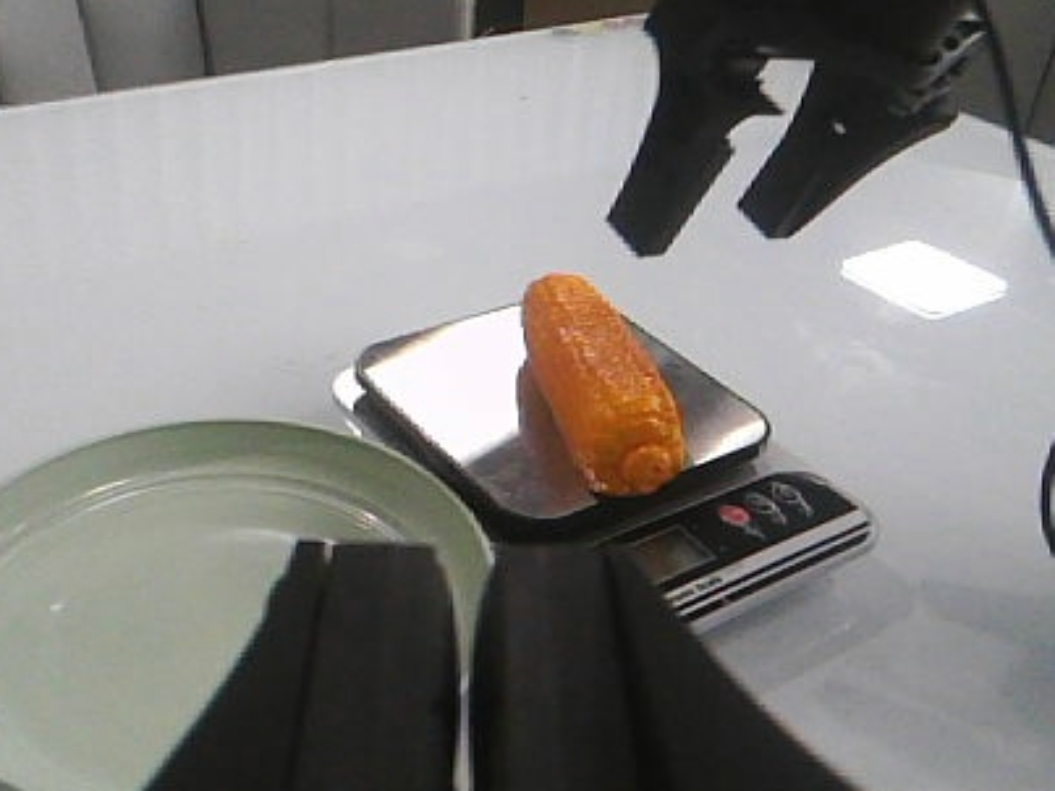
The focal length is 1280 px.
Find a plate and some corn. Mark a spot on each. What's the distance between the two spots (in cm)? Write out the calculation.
Plate: pixel (82, 614), depth ≈ 45.3 cm
Corn: pixel (611, 402), depth ≈ 47.4 cm
Offset in the image plane ≈ 20.2 cm
Depth offset = 47.4 − 45.3 = 2.1 cm
Straight-line distance = √(offset in the image plane² + depth offset²) = √(20.2² + 2.1²) = 20.3 cm
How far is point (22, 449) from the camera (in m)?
0.55
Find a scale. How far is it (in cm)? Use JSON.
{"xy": [739, 527], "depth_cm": 49.7}
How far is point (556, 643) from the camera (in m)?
0.10
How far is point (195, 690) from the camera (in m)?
0.42
